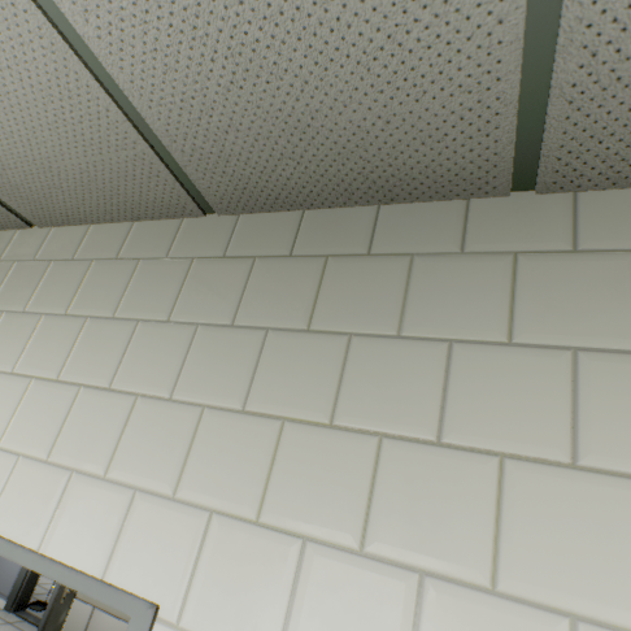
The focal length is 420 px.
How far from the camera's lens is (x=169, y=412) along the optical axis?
45.8 inches

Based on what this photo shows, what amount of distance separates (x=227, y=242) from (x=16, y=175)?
35.1 inches

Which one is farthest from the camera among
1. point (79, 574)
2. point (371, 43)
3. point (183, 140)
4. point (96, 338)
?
point (96, 338)

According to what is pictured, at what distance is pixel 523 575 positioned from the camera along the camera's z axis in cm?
73

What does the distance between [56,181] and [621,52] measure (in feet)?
5.55

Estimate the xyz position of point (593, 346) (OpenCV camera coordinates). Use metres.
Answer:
(0.59, 0.07, 0.88)

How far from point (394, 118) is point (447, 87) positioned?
0.44 ft

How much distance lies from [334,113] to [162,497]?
105 cm

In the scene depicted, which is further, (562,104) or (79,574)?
(79,574)

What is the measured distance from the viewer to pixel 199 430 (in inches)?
43.4

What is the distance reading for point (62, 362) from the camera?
55.9 inches

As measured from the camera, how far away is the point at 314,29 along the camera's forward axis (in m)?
0.88

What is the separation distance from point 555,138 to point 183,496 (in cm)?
122

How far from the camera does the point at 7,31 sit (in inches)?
41.5

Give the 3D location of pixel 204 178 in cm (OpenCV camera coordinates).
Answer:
(-36, -43, 136)

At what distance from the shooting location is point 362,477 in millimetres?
902

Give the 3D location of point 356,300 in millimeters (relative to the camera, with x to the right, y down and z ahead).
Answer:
(110, -37, 1140)

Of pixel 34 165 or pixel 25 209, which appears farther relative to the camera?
pixel 25 209

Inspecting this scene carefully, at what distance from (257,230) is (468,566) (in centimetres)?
111

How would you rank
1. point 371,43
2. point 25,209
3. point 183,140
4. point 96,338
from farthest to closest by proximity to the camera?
point 25,209 → point 96,338 → point 183,140 → point 371,43

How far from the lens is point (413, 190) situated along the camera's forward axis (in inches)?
47.1

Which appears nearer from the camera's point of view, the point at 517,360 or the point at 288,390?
the point at 517,360

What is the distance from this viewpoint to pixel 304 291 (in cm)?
122
